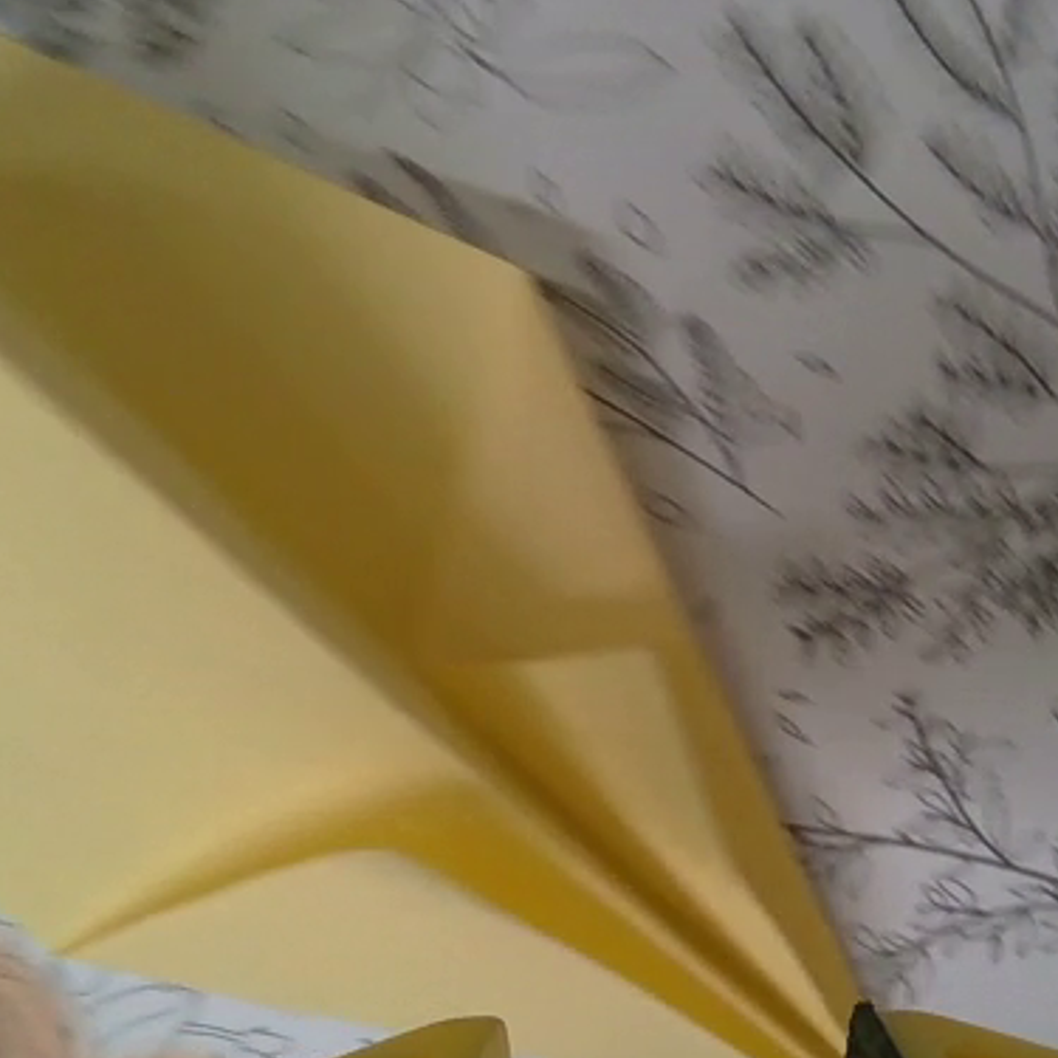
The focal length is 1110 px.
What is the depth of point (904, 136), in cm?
14.0
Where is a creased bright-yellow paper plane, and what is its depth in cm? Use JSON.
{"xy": [224, 593], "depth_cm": 10.9}
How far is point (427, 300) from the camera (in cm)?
14.2
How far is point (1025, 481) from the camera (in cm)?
14.5
